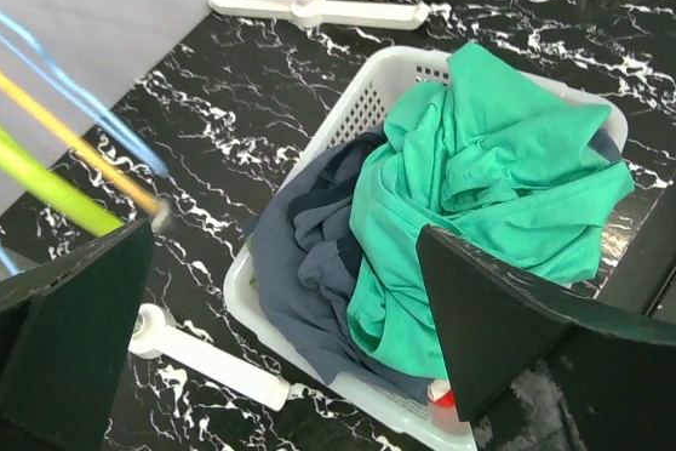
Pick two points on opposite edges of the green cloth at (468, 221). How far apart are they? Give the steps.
Actual span ≈ 18.8 cm
Edge pixels: (361, 171), (587, 278)
Span in the image = √((587 − 361)² + (278 − 171)²) = 250 px
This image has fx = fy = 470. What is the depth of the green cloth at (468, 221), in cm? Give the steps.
Depth = focal length × actual span ÷ span in the image = 470 × 18.8 ÷ 250 = 35.3 cm
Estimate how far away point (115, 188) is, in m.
0.693
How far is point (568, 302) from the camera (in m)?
0.085
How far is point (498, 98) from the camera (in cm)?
40.6
